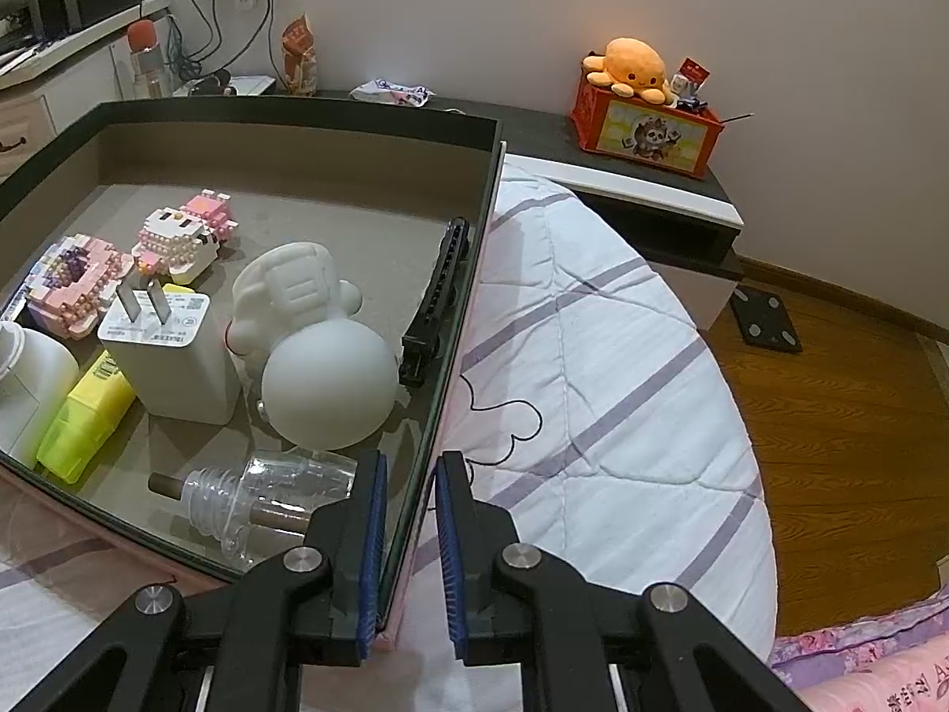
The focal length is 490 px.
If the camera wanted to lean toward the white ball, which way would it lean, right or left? Left
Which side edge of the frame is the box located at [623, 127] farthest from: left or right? Left
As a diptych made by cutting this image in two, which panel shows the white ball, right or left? Left
